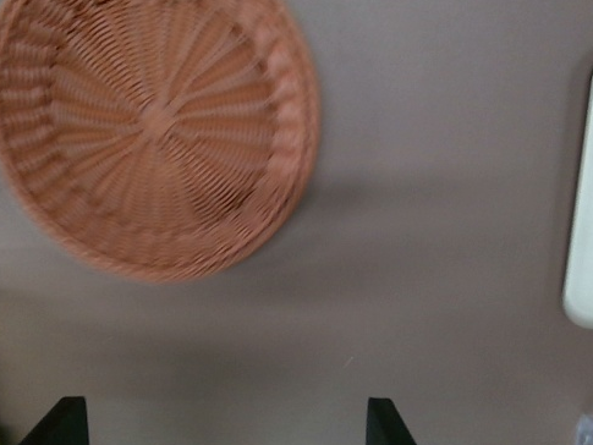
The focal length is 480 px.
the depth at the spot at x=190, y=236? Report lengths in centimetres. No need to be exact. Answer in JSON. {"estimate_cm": 47}
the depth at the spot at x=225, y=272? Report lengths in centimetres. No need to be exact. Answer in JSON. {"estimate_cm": 50}
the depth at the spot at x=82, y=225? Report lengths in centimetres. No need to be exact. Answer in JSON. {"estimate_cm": 45}
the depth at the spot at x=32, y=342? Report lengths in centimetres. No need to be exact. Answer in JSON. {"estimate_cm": 53}
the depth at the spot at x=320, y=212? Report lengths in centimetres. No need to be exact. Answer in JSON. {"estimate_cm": 48}
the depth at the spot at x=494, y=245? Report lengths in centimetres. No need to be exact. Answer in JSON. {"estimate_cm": 48}
